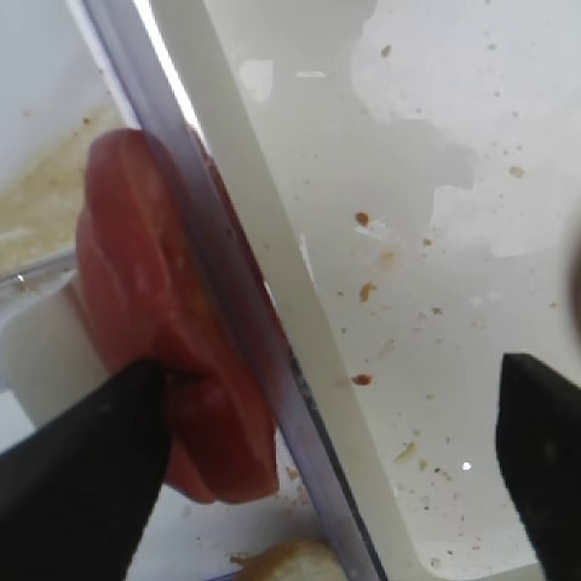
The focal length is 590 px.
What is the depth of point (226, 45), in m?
0.15
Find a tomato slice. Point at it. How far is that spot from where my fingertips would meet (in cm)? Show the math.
Where the fingertips would meet: at (335, 399), depth ≈ 12.1 cm
Tomato slice: at (153, 309), depth ≈ 11.9 cm
Ahead = object depth − fingertip depth = 11.9 − 12.1 = -0.2 cm
Right of the fingertips ≈ -3.7 cm
Down from the fingertips ≈ -1.9 cm
Total distance = √(ahead² + right² + down²) = √((-0.2)² + (-3.7)² + (-1.9)²) = 4.2 cm
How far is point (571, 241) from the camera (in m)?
0.18
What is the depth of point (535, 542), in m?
0.10
